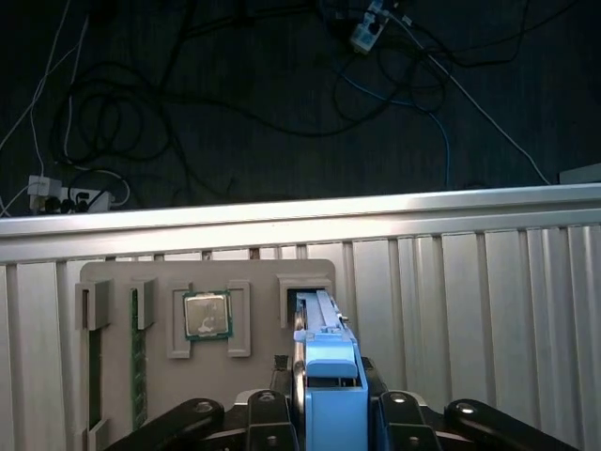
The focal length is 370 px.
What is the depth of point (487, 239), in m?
0.327
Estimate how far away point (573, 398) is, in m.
0.326
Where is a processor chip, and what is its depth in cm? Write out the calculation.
Location: (208, 317)
Endpoints: (205, 292), (209, 338)
Size in pixels = sqrt((209 - 205)**2 + (338 - 292)**2) = 46 px
Actual size ~ 3.6 cm
Distance from the camera = focal length * actual size / size in pixels = 370 * 3.6 / 46 = 29.0 cm
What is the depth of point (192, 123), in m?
1.136
